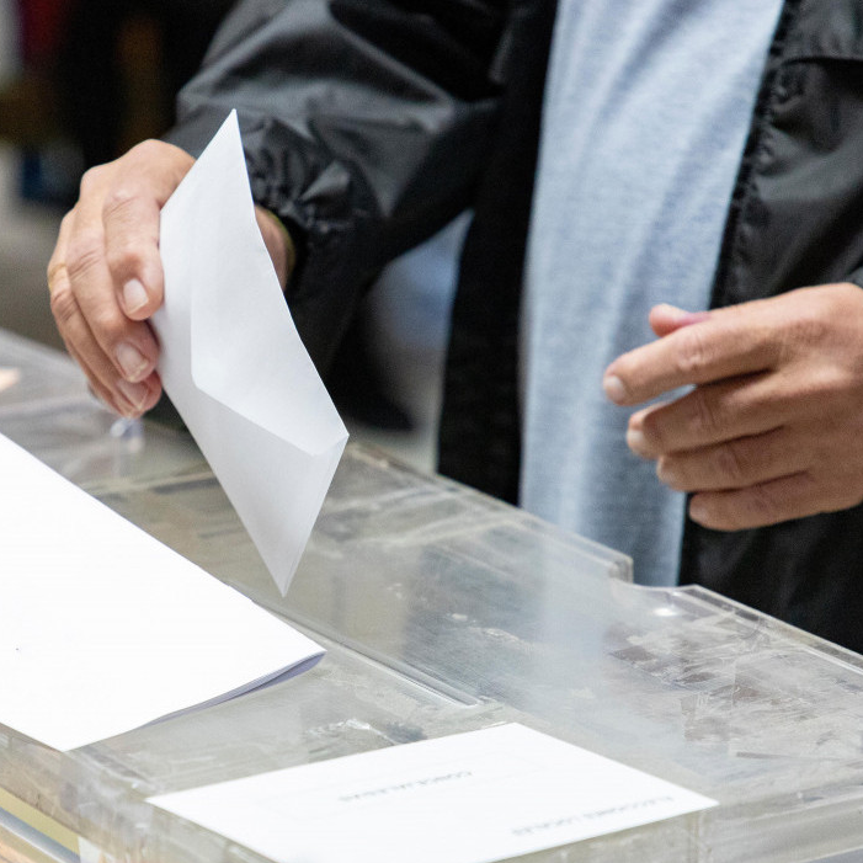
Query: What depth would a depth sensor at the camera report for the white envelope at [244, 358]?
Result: 41.4 in.
